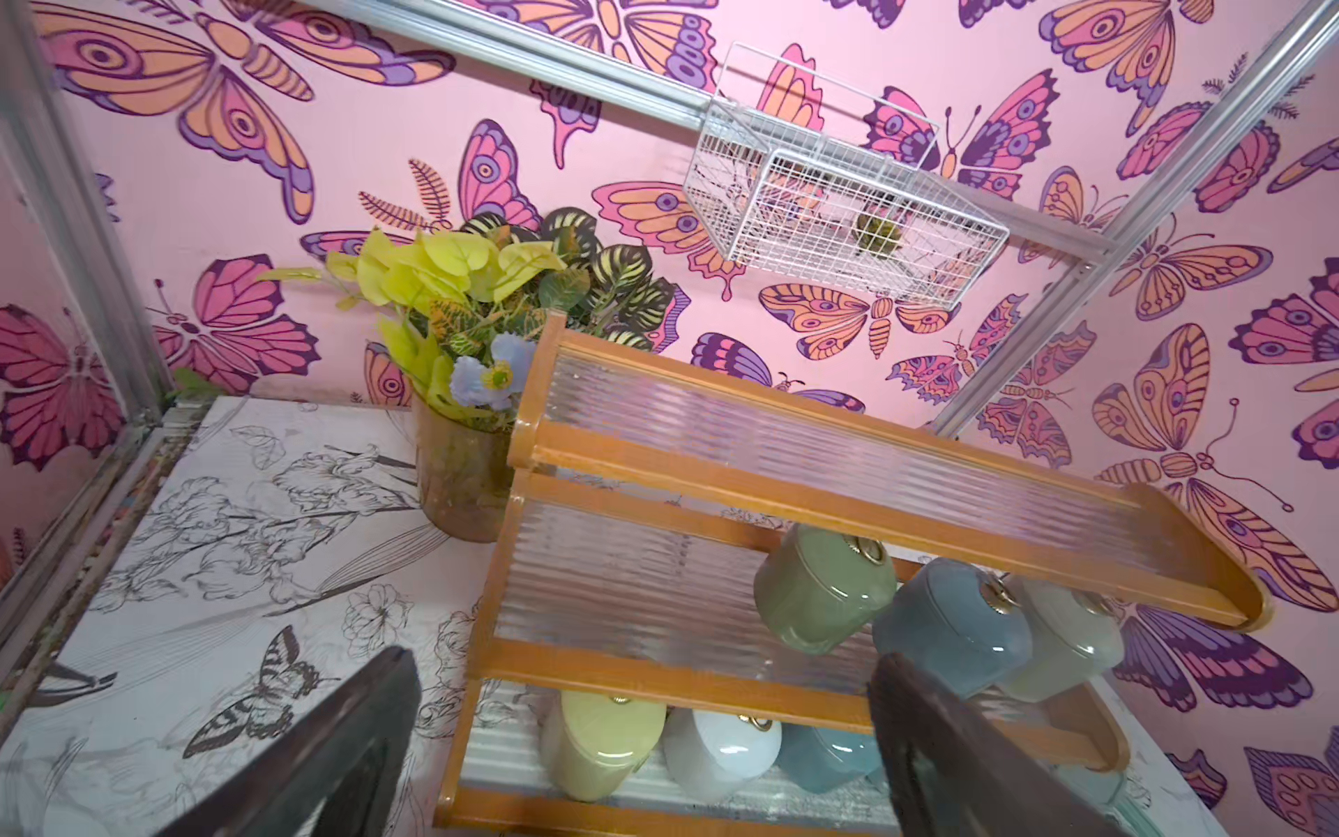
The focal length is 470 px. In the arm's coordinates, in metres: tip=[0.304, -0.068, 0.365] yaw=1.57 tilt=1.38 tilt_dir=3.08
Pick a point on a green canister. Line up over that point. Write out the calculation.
Green canister: pixel (825, 582)
Where the gripper would land: below the picture
Gap right in the picture ≈ 0.160 m
Gap up in the picture ≈ 0.129 m
Picture right, in the arm's axes = (cos(yaw), sin(yaw)) = (cos(1.57), sin(1.57)) = (0.001, 1.000)
Picture up, in the arm's axes = (-sin(yaw), cos(yaw)) = (-1.000, 0.001)
Move = gap right × picture right + gap up × picture up = 0.160 × (0.001, 1.000) + 0.129 × (-1.000, 0.001) = (-0.129, 0.160) m
Goal = tip + move = (0.304, -0.068) + (-0.129, 0.160) = (0.175, 0.092) m
Length of the move = √((-0.129)² + 0.160²) = 0.206 m
Lined up before the move (within 0.02 m)? 0.206 ≥ 0.02, so no
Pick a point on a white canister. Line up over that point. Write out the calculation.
White canister: pixel (718, 748)
Where the gripper would land: below the picture
Gap right in the picture ≈ 0.137 m
Gap up in the picture ≈ 0.082 m
Picture right, in the arm's axes = (cos(yaw), sin(yaw)) = (cos(1.57), sin(1.57)) = (0.001, 1.000)
Picture up, in the arm's axes = (-sin(yaw), cos(yaw)) = (-1.000, 0.001)
Move = gap right × picture right + gap up × picture up = 0.137 × (0.001, 1.000) + 0.082 × (-1.000, 0.001) = (-0.082, 0.137) m
Goal = tip + move = (0.304, -0.068) + (-0.082, 0.137) = (0.222, 0.069) m
Length of the move = √((-0.082)² + 0.137²) = 0.160 m
Lined up before the move (within 0.02 m)? 0.160 ≥ 0.02, so no
